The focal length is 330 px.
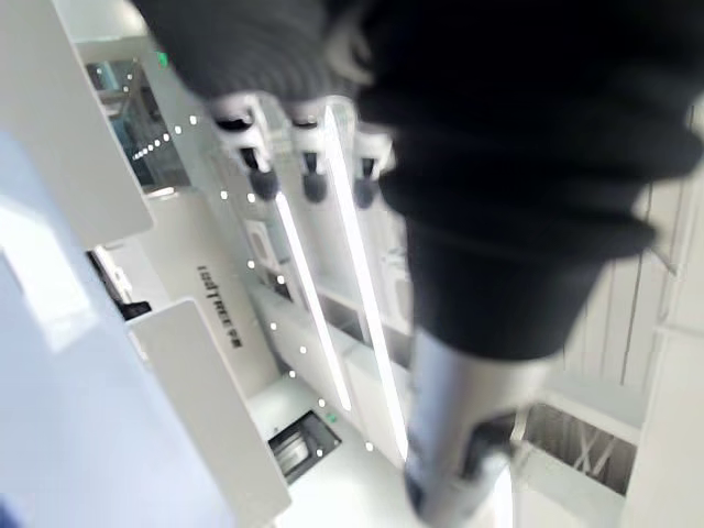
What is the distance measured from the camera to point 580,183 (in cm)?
4.3

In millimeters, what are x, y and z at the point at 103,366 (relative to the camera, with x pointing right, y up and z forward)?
(-218, -79, 283)

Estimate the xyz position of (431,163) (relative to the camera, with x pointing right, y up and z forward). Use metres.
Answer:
(0.010, 0.016, 0.049)

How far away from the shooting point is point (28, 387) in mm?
156

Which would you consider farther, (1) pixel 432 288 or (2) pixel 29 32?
(2) pixel 29 32

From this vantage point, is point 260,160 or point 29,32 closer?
point 260,160

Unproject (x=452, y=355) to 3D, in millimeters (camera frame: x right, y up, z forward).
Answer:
(15, -14, 56)

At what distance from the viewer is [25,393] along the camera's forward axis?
15.2 cm

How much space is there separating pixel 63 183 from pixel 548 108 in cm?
110.4

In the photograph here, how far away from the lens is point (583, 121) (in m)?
0.04

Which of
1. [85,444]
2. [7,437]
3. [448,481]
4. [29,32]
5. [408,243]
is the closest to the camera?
[408,243]

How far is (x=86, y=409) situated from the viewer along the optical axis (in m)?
0.20

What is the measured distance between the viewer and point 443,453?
0.07m

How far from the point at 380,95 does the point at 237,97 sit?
0.03 meters

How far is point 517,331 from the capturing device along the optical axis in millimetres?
49

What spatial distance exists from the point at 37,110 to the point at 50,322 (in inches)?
33.89

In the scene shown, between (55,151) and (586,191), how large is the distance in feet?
3.63

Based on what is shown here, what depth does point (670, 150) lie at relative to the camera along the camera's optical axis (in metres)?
0.04

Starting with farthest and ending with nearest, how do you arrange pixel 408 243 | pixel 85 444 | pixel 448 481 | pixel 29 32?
pixel 29 32 > pixel 85 444 > pixel 448 481 > pixel 408 243

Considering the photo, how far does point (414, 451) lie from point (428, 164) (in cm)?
7.1

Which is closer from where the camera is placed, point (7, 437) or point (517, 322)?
point (517, 322)

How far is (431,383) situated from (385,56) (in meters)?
0.05

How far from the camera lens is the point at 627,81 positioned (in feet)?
0.12
